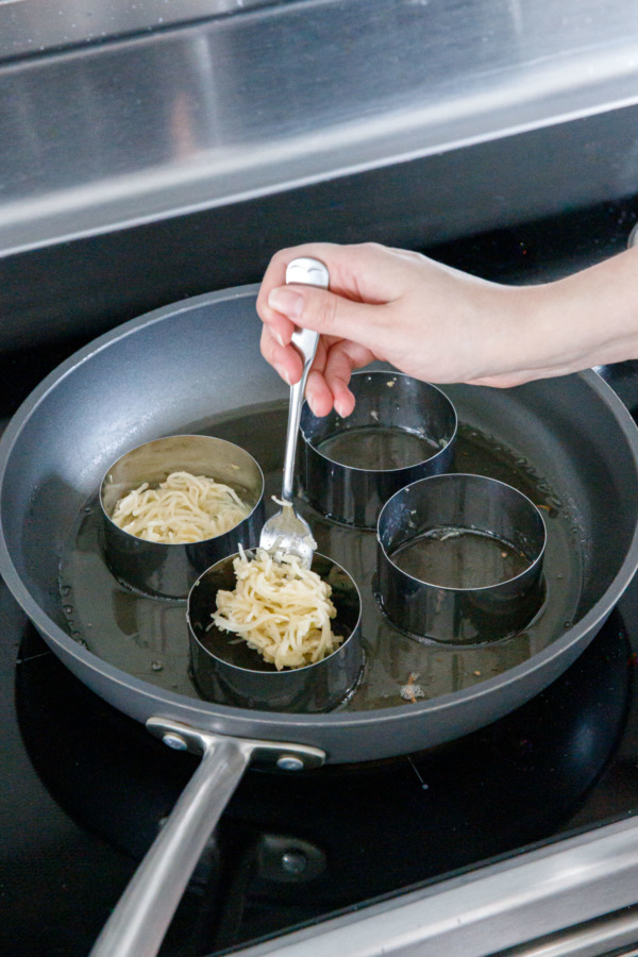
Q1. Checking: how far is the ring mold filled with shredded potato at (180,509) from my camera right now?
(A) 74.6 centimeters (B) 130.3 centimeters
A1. A

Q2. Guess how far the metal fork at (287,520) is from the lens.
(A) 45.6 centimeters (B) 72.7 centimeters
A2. B

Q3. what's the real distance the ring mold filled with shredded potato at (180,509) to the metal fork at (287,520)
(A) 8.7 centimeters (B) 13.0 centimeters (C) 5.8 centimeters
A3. C

